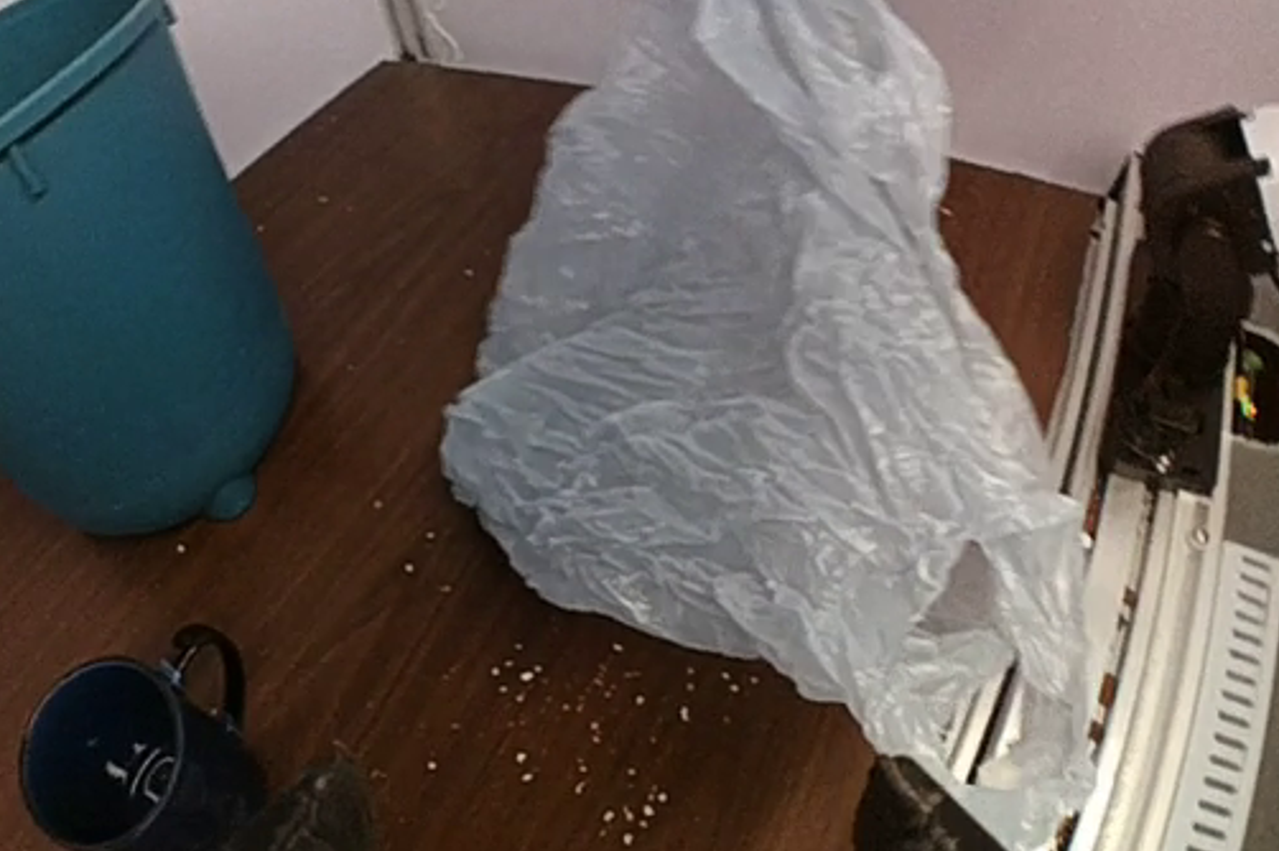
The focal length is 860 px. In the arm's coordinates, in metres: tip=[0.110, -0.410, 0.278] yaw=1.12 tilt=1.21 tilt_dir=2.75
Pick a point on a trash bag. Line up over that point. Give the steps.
Trash bag: at (745, 436)
Going straight down, the gripper lands: below the image
Error right in the image ≈ 0.026 m
Error up in the image ≈ 0.155 m
Image right, in the arm's axes = (cos(yaw), sin(yaw)) = (cos(1.12), sin(1.12)) = (0.436, 0.900)
Image up, in the arm's axes = (-sin(yaw), cos(yaw)) = (-0.900, 0.436)
Move = error right × image right + error up × image up = 0.026 × (0.436, 0.900) + 0.155 × (-0.900, 0.436) = (-0.128, 0.091) m
New position = tip + move = (0.110, -0.410) + (-0.128, 0.091) = (-0.018, -0.319) m
Distance to move = √((-0.128)² + 0.091²) = 0.157 m
Lined up before the move (within 0.02 m)? 0.157 ≥ 0.02, so no
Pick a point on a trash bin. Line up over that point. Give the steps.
Trash bin: at (19, 220)
Going straight down, the gripper lands: below the image
Error right in the image ≈ -0.246 m
Error up in the image ≈ 0.215 m
Image right, in the arm's axes = (cos(yaw), sin(yaw)) = (cos(1.12), sin(1.12)) = (0.436, 0.900)
Image up, in the arm's axes = (-sin(yaw), cos(yaw)) = (-0.900, 0.436)
Move = error right × image right + error up × image up = -0.246 × (0.436, 0.900) + 0.215 × (-0.900, 0.436) = (-0.301, -0.128) m
New position = tip + move = (0.110, -0.410) + (-0.301, -0.128) = (-0.191, -0.538) m
Distance to move = √((-0.301)² + (-0.128)²) = 0.327 m
Lined up before the move (within 0.02 m)? 0.327 ≥ 0.02, so no
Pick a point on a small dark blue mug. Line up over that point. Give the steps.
Small dark blue mug: at (184, 780)
Going straight down, the gripper lands: below the image
Error right in the image ≈ -0.200 m
Error up in the image ≈ 0.055 m
Image right, in the arm's axes = (cos(yaw), sin(yaw)) = (cos(1.12), sin(1.12)) = (0.436, 0.900)
Image up, in the arm's axes = (-sin(yaw), cos(yaw)) = (-0.900, 0.436)
Move = error right × image right + error up × image up = -0.200 × (0.436, 0.900) + 0.055 × (-0.900, 0.436) = (-0.137, -0.156) m
New position = tip + move = (0.110, -0.410) + (-0.137, -0.156) = (-0.027, -0.566) m
Distance to move = √((-0.137)² + (-0.156)²) = 0.208 m
Lined up before the move (within 0.02 m)? 0.208 ≥ 0.02, so no
